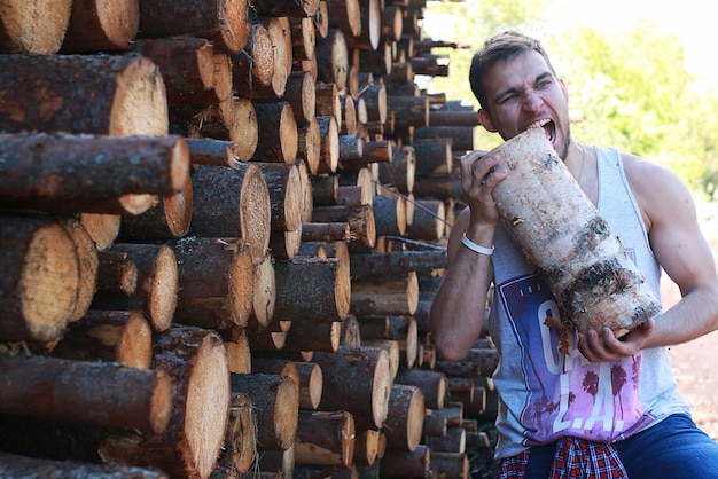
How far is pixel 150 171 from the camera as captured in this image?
125 centimetres

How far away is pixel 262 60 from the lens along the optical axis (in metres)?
2.52

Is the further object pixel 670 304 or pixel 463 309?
pixel 670 304

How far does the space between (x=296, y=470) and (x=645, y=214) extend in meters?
1.51

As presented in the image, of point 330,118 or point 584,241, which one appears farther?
point 330,118

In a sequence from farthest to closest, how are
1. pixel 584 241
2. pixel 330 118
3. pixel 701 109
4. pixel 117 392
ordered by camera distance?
pixel 701 109, pixel 330 118, pixel 584 241, pixel 117 392

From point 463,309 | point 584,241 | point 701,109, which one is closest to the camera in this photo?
point 584,241

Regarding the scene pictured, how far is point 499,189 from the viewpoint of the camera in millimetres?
2443

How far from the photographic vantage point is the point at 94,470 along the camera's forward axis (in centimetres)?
140

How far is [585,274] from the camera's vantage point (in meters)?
2.33

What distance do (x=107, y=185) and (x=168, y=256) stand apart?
2.33ft

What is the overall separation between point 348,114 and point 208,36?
65.7 inches

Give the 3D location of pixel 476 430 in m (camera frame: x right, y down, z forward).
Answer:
(0.72, 1.17, 5.16)

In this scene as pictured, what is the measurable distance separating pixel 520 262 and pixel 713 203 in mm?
24643

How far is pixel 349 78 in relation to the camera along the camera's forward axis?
4.12m

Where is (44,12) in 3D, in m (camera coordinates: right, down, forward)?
(-0.64, -0.46, 1.72)

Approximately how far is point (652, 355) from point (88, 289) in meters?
1.71

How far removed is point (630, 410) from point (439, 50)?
1714 centimetres

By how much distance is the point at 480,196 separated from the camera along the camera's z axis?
2508 millimetres

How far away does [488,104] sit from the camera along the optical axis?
291 centimetres

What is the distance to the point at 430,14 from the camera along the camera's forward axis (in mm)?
23047

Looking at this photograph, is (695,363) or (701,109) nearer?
(695,363)

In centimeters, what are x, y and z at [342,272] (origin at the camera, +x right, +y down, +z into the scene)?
(-5, 10, 270)
